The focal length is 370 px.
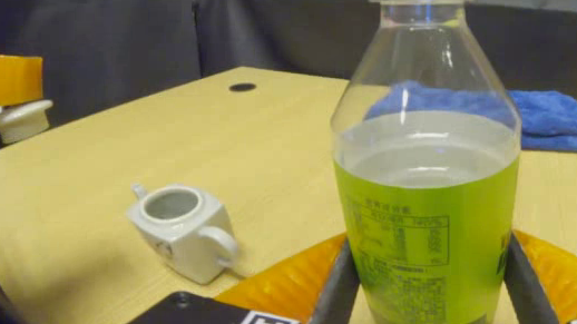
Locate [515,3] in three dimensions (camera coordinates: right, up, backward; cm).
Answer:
(36.5, 29.5, -45.1)

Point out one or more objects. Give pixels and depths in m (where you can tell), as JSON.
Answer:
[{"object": "water bottle", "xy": [426, 193]}, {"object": "white teapot", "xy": [183, 228], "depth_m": 0.228}, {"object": "teapot lid", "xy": [11, 119]}]

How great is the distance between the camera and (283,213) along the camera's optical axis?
312 mm

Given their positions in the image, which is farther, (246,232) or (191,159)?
(191,159)

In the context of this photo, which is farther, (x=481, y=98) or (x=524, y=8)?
(x=524, y=8)

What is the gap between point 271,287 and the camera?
114 millimetres

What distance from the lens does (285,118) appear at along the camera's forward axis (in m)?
0.525

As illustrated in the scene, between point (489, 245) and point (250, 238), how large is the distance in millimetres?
216

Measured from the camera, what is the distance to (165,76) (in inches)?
40.34

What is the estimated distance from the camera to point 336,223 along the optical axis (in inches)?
11.25

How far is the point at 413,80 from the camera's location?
3.60 inches

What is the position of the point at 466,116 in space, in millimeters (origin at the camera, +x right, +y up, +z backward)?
(48, 13, -87)

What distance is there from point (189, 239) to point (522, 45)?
58.9 cm

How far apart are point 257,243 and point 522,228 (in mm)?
217

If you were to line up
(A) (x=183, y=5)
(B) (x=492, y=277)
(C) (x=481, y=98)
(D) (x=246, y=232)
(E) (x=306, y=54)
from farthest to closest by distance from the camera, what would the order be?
(A) (x=183, y=5)
(E) (x=306, y=54)
(D) (x=246, y=232)
(B) (x=492, y=277)
(C) (x=481, y=98)

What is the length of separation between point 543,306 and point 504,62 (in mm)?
589

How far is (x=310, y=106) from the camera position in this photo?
57.0 centimetres

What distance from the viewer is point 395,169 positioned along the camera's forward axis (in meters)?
0.093
